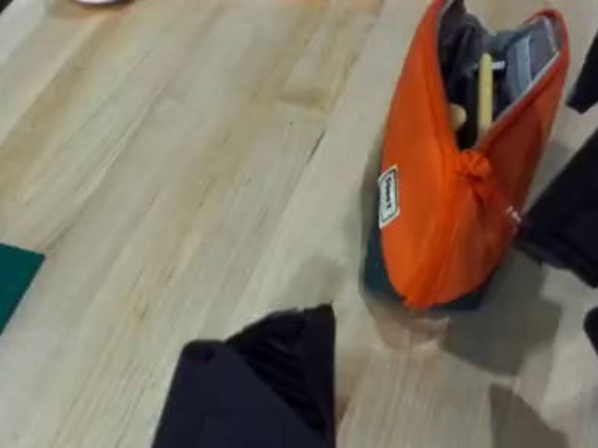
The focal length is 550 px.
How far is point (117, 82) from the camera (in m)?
0.450
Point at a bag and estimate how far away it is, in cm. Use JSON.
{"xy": [453, 182], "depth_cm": 29.1}
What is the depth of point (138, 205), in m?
0.397
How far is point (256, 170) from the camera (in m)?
0.410
